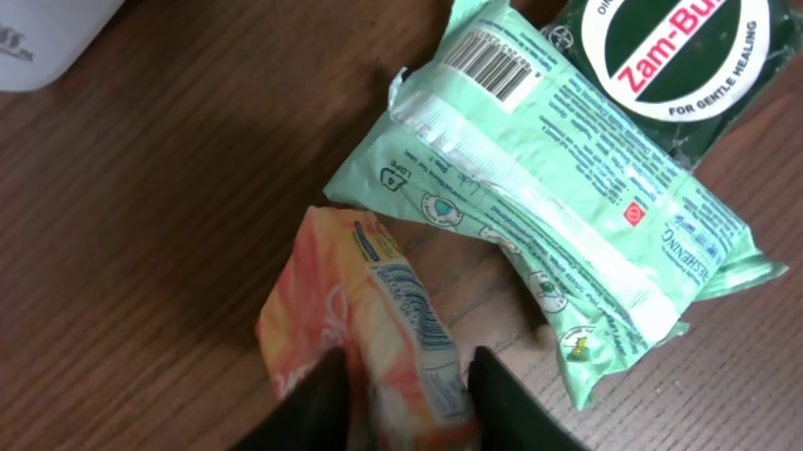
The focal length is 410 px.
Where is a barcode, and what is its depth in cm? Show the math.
Location: (481, 57)
Edges: (459, 42), (521, 83)
Span in pixels = √((521 − 459)² + (83 − 42)²) = 74 px
Actual span ≈ 2.1 cm
Distance from the camera = focal length × actual span / span in pixels = 410 × 2.1 / 74 = 11.6 cm
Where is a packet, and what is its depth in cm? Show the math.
Location: (503, 157)
Edges: (395, 78), (671, 335)
Span in pixels = √((671 − 395)² + (335 − 78)²) = 377 px
Actual span ≈ 10.7 cm
Distance from the camera = focal length × actual span / span in pixels = 410 × 10.7 / 377 = 11.6 cm
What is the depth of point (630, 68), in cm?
12.0
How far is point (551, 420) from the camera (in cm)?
6.2
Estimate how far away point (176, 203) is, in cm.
14.8
